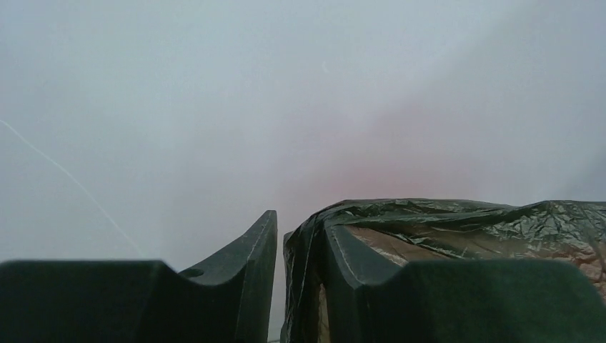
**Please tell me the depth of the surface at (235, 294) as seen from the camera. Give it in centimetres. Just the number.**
5.7

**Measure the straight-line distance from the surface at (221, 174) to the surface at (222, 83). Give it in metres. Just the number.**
0.106

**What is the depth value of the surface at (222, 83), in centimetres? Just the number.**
29.4

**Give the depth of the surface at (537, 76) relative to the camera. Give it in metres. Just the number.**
0.351

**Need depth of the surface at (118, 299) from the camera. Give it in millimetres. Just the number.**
31

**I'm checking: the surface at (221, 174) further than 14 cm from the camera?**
Yes.

